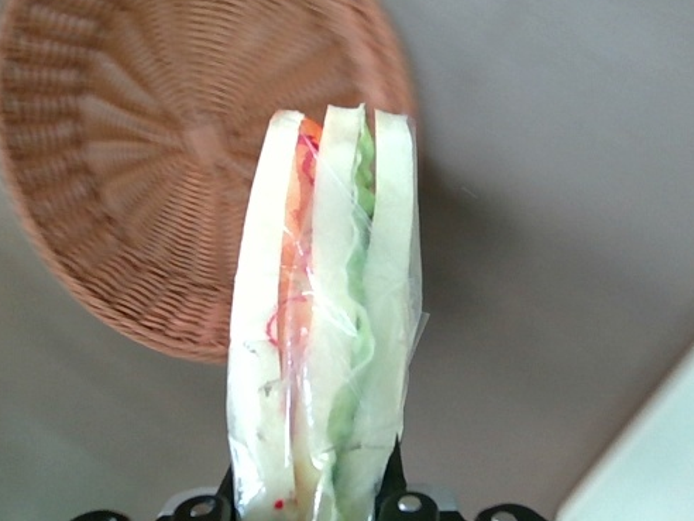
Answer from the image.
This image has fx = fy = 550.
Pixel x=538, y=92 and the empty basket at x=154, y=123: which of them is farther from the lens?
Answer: empty basket at x=154, y=123
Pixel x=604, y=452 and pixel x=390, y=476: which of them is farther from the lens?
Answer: pixel x=604, y=452
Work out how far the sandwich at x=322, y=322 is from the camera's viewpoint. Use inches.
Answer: 6.0
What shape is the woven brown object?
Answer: The woven brown object is round.
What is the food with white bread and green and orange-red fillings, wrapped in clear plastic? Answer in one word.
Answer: Sandwich
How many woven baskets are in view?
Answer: There is one woven basket in view.
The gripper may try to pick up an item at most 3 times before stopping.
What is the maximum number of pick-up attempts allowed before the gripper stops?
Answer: The gripper is allowed at most 3 attempts.
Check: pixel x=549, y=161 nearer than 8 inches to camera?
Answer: No
